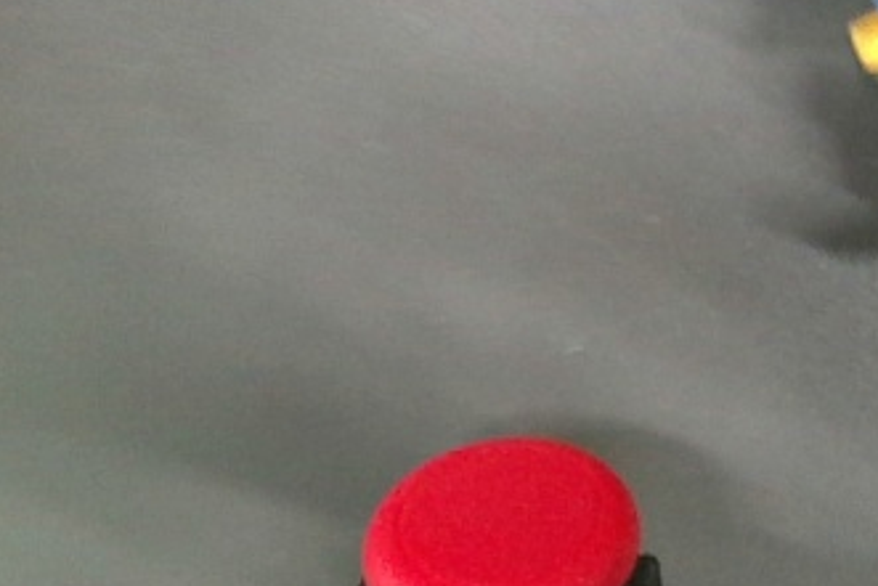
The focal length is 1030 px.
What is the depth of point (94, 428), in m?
0.19
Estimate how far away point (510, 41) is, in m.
0.15
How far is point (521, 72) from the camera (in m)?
0.15
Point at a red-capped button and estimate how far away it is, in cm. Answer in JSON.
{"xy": [505, 539], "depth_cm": 13.9}
